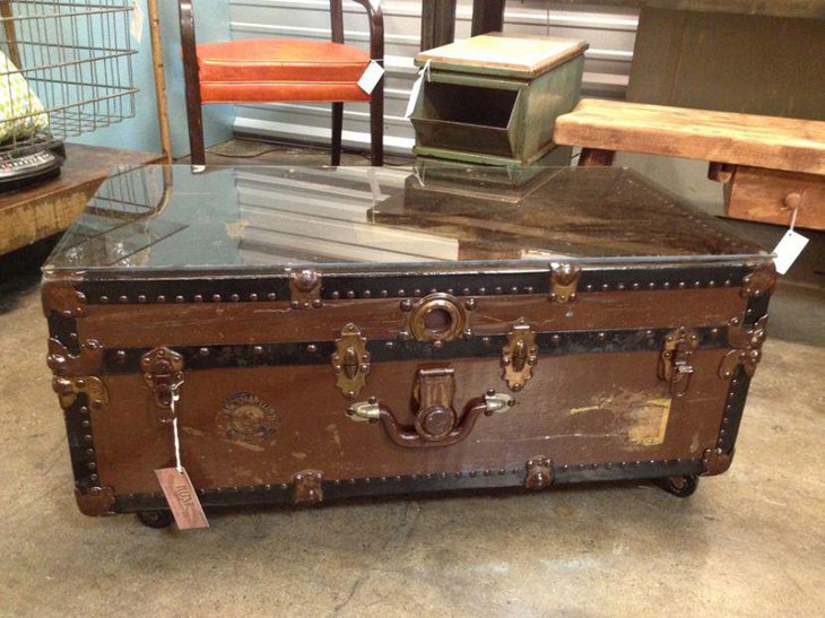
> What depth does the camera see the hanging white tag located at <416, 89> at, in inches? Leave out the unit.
91.1
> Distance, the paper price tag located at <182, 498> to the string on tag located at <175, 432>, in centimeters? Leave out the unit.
10.3
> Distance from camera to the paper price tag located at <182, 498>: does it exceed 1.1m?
Yes
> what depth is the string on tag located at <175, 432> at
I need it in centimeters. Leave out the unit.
156.3
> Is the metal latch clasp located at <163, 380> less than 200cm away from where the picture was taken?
Yes
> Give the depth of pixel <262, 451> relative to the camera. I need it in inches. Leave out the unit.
63.5
